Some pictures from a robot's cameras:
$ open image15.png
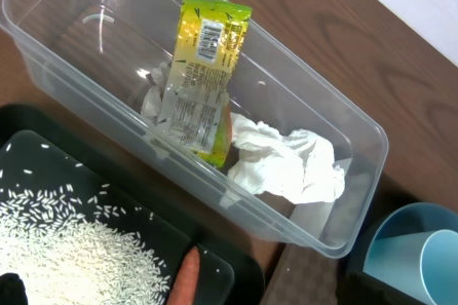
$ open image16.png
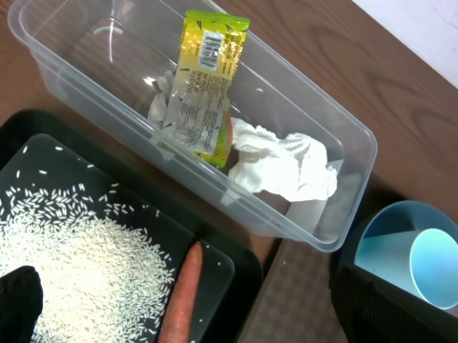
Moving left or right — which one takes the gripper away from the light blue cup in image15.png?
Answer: Left
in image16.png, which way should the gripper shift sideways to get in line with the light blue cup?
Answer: Right
